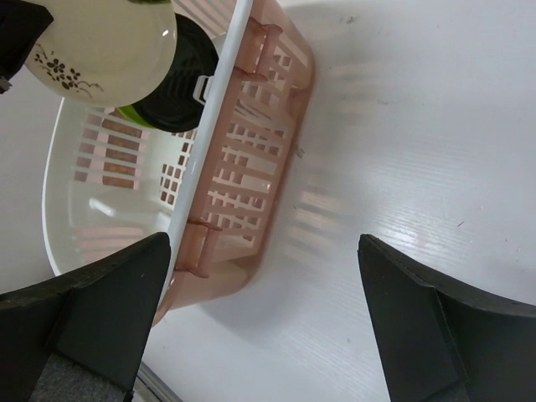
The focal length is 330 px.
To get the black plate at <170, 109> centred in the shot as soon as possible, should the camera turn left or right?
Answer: left
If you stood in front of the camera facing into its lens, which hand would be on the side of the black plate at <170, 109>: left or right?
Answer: right
